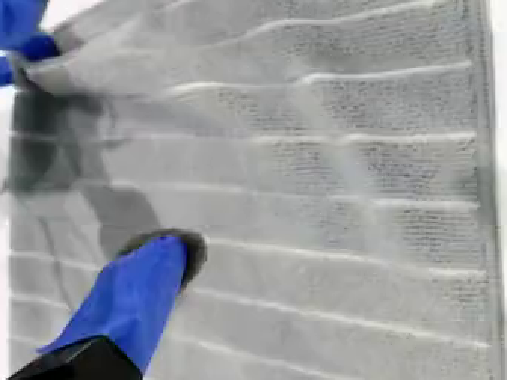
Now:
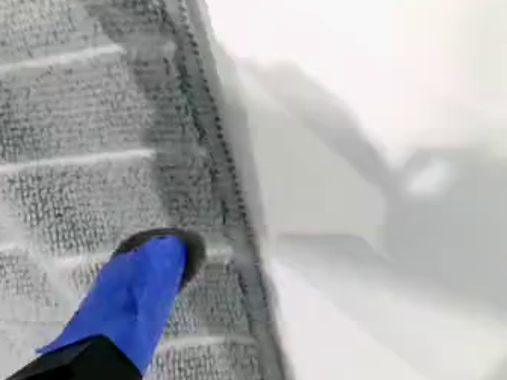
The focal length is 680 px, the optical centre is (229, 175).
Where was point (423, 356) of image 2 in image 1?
out of view
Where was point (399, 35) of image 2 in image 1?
out of view
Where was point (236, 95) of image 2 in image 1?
[506, 44]
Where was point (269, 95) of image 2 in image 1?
out of view
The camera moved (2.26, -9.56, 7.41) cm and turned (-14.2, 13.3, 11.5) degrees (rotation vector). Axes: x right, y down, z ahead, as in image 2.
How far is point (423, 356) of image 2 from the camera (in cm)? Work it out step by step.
Match in image 1: out of view, so can't triangulate
Estimated depth ≈ 15.3 cm
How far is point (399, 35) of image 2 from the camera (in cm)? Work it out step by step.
Match in image 1: out of view, so can't triangulate
Estimated depth ≈ 13.3 cm
